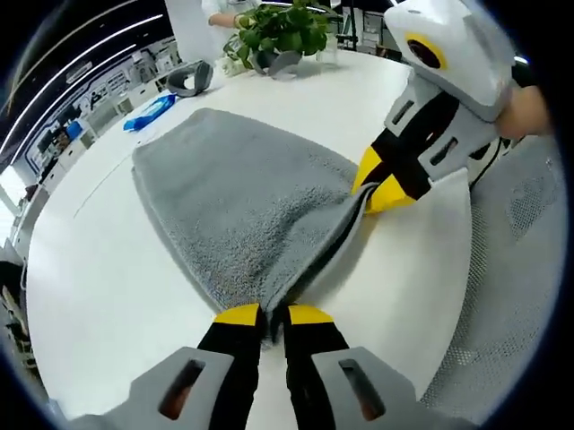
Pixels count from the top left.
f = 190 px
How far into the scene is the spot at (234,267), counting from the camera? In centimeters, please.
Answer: Roughly 12.9 cm
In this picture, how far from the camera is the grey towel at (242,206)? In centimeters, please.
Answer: Roughly 16.0 cm
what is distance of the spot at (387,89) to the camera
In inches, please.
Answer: Roughly 14.6 in
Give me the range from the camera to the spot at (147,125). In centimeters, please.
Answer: Roughly 38.2 cm
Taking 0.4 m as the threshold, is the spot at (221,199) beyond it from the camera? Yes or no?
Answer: No
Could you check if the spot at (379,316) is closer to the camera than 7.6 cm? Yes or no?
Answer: No
